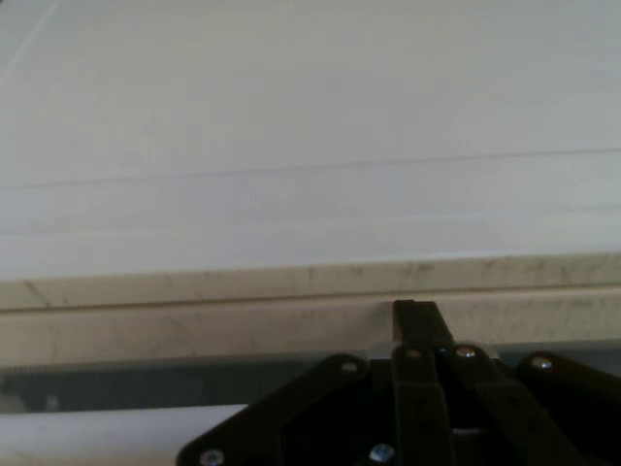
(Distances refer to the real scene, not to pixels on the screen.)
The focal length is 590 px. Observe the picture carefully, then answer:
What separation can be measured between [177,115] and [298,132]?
0.059 m

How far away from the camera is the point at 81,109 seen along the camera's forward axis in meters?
0.278

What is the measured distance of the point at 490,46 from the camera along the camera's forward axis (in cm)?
31.0

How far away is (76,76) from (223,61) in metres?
0.075

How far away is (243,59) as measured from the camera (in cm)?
31.0

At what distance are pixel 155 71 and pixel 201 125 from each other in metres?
0.062

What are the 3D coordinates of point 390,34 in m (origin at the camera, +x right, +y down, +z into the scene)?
(0.044, -0.110, 0.327)

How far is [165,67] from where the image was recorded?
0.307 meters

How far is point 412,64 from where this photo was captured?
0.299 m

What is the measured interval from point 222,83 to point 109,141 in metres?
0.065

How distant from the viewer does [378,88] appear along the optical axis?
0.281m

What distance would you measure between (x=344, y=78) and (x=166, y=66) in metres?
0.094

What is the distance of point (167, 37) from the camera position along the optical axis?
0.334 meters

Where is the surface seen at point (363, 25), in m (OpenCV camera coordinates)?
(0.030, -0.118, 0.338)

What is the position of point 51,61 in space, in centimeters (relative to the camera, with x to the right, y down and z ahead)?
(-13.8, -9.1, 31.6)

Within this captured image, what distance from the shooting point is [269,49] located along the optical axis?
0.318 meters

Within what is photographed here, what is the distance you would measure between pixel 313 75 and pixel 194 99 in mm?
60

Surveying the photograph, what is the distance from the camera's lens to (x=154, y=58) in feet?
1.033
